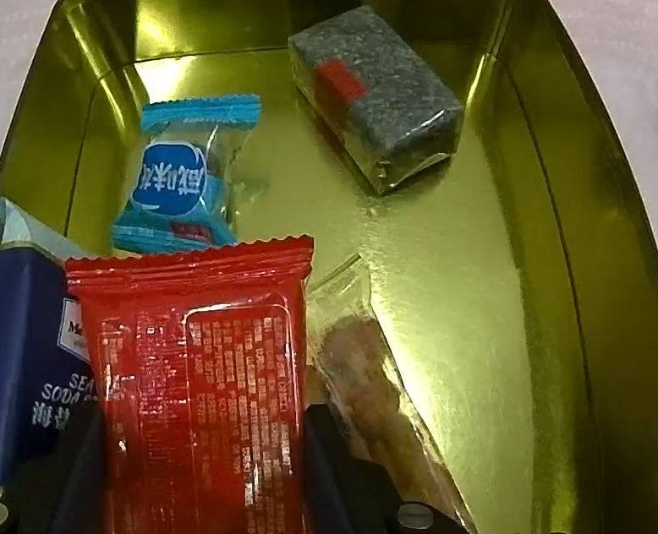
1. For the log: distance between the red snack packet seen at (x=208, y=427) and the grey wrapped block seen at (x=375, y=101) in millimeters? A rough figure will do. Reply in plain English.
The vector from the red snack packet seen at (x=208, y=427) to the grey wrapped block seen at (x=375, y=101) has a length of 111 mm.
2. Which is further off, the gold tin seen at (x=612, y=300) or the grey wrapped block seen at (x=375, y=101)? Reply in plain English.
Of the gold tin seen at (x=612, y=300) and the grey wrapped block seen at (x=375, y=101), the one farther from the camera is the grey wrapped block.
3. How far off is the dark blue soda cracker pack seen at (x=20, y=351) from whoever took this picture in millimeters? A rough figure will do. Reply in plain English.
Looking through the camera, the dark blue soda cracker pack seen at (x=20, y=351) is about 103 mm away.
